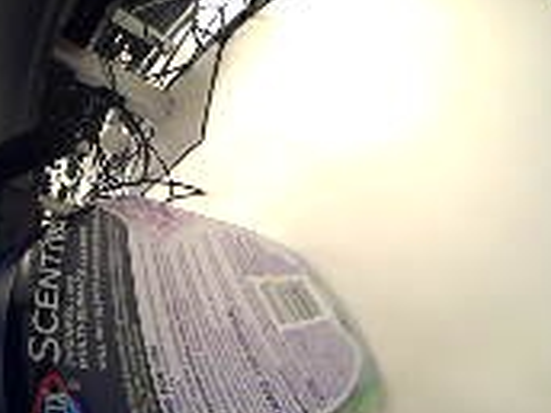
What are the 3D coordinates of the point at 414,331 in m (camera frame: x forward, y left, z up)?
(0.102, -0.069, -0.064)

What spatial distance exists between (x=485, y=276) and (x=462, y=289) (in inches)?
0.49

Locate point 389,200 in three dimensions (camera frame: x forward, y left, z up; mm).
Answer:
(127, -64, 4)

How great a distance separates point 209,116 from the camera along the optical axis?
27.3 centimetres

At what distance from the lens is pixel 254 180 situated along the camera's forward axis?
207 millimetres

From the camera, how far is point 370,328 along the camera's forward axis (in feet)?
0.387

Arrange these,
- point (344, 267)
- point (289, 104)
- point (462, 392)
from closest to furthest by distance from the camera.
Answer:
point (462, 392) < point (344, 267) < point (289, 104)

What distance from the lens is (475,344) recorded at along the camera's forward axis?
0.079 meters

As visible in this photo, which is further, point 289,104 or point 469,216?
point 289,104

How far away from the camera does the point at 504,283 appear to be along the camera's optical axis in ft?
0.255

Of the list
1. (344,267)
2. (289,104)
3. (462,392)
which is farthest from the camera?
(289,104)

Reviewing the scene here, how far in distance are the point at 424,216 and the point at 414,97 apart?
75mm

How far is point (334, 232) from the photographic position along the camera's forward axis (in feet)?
0.482

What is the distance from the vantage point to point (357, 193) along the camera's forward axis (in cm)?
14.2

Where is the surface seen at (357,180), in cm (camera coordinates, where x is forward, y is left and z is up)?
(14.4, -5.0, 1.6)

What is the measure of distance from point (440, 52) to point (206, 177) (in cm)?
23.5

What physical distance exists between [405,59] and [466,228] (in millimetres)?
120

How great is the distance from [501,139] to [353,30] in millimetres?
152

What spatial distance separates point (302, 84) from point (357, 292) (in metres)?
0.172

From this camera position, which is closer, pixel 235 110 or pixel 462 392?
pixel 462 392

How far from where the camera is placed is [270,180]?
0.639ft

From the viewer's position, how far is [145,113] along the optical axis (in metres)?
0.328

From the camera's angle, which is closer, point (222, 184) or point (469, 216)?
point (469, 216)
